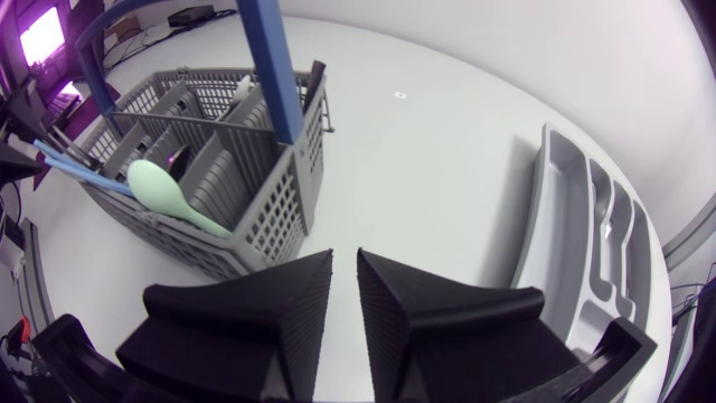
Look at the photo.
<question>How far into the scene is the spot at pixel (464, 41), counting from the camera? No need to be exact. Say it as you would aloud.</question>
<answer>Forty-eight centimetres</answer>
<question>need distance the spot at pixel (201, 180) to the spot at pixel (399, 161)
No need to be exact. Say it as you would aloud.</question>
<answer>Twenty-one centimetres</answer>
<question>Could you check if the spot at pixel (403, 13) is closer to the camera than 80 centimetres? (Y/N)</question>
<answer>Y</answer>
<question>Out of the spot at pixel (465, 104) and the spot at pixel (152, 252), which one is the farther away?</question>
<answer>The spot at pixel (465, 104)</answer>
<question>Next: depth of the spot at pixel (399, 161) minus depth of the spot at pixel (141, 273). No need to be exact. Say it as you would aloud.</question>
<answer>Eleven centimetres</answer>
